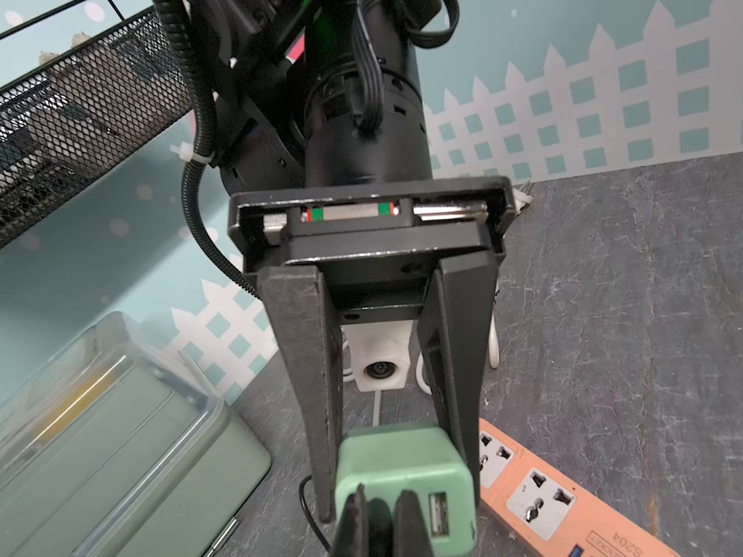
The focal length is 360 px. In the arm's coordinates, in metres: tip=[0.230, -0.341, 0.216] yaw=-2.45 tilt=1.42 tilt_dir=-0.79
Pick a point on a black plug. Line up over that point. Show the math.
Black plug: pixel (380, 526)
Spot straight below the gripper: below the image
Offset right in the image ≈ 0.002 m
Offset up in the image ≈ -0.004 m
Image right, in the arm's axes = (cos(yaw), sin(yaw)) = (cos(-2.45), sin(-2.45)) = (-0.770, -0.638)
Image up, in the arm's axes = (-sin(yaw), cos(yaw)) = (0.638, -0.770)
Move = offset right · image right + offset up · image up = 0.002 · (-0.770, -0.638) + (-0.004) · (0.638, -0.770) = (-0.004, 0.002) m
New position = tip + move = (0.230, -0.341) + (-0.004, 0.002) = (0.226, -0.339) m
Distance to move = √((-0.004)² + 0.002²) = 0.004 m
Lined up before moving (within 0.02 m)? 0.004 < 0.02, so yes
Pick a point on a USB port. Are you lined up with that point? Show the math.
USB port: pixel (438, 515)
Spot straight below the gripper: below the image
Offset right in the image ≈ 0.009 m
Offset up in the image ≈ 0.005 m
Image right, in the arm's axes = (cos(yaw), sin(yaw)) = (cos(-2.45), sin(-2.45)) = (-0.770, -0.638)
Image up, in the arm's axes = (-sin(yaw), cos(yaw)) = (0.638, -0.770)
Move = offset right · image right + offset up · image up = 0.009 · (-0.770, -0.638) + 0.005 · (0.638, -0.770) = (-0.004, -0.010) m
New position = tip + move = (0.230, -0.341) + (-0.004, -0.010) = (0.226, -0.351) m
Distance to move = √((-0.004)² + (-0.010)²) = 0.011 m
Lined up (within 0.02 m)? 0.011 < 0.02, so yes
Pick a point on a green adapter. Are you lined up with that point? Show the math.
Green adapter: pixel (406, 458)
Spot straight below the gripper: below the image
Offset right in the image ≈ 0.006 m
Offset up in the image ≈ 0.017 m
Image right, in the arm's axes = (cos(yaw), sin(yaw)) = (cos(-2.45), sin(-2.45)) = (-0.770, -0.638)
Image up, in the arm's axes = (-sin(yaw), cos(yaw)) = (0.638, -0.770)
Move = offset right · image right + offset up · image up = 0.006 · (-0.770, -0.638) + 0.017 · (0.638, -0.770) = (0.006, -0.017) m
New position = tip + move = (0.230, -0.341) + (0.006, -0.017) = (0.236, -0.358) m
Distance to move = √(0.006² + (-0.017)²) = 0.018 m
Lined up (within 0.02 m)? 0.018 < 0.02, so yes
